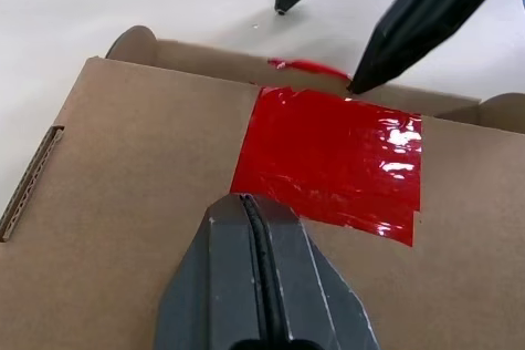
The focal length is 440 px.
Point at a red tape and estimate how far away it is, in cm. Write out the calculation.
Position in the image: (332, 157)
Edge pixels: (246, 135), (418, 181)
Apparent size = sqrt((418 - 246)**2 + (181 - 135)**2) = 178 px
Actual size ~ 4.7 cm
Distance from the camera = focal length * actual size / apparent size = 440 * 4.7 / 178 = 11.6 cm
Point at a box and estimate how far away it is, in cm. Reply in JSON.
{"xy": [54, 316], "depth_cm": 9.4}
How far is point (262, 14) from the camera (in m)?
0.25
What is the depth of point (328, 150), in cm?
12.0
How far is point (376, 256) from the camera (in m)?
0.10
